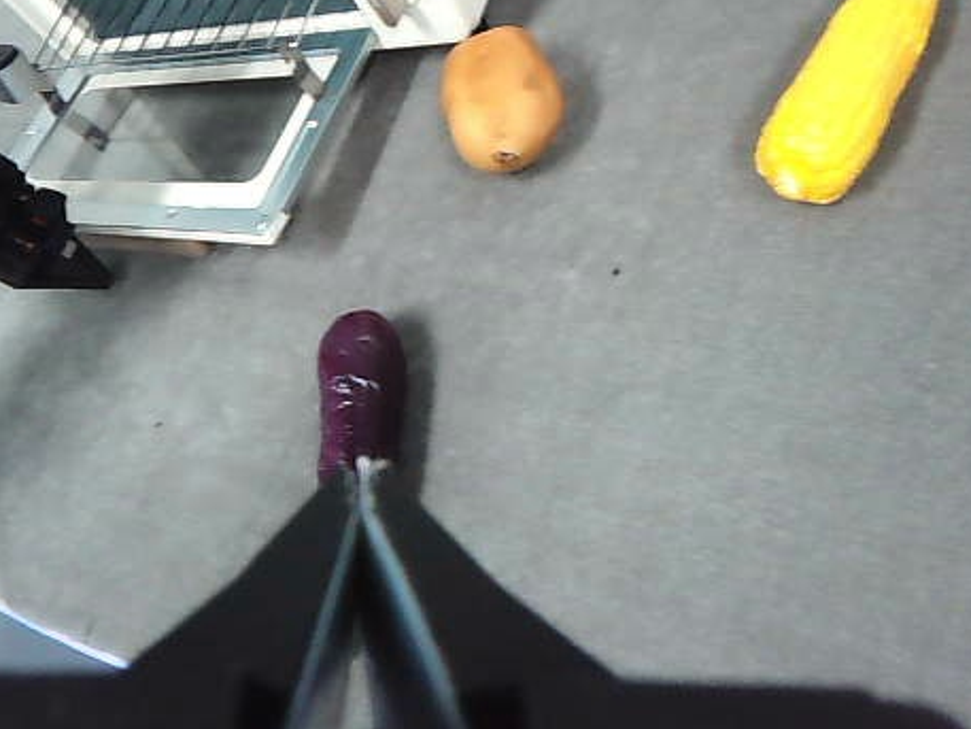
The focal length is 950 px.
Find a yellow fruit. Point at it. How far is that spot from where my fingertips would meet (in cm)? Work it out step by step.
Where the fingertips would meet: at (369, 487), depth ≈ 13.4 cm
Yellow fruit: at (823, 134), depth ≈ 41.1 cm
Ahead = object depth - fingertip depth = 41.1 - 13.4 = 27.7 cm
Right of the fingertips ≈ 19.4 cm
Down from the fingertips ≈ -9.8 cm
Straight-line distance = √(ahead² + right² + down²) = √(27.7² + 19.4² + (-9.8)²) = 35.2 cm
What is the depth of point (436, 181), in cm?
56.1
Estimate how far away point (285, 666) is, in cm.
7.9
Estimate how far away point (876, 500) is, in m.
0.37
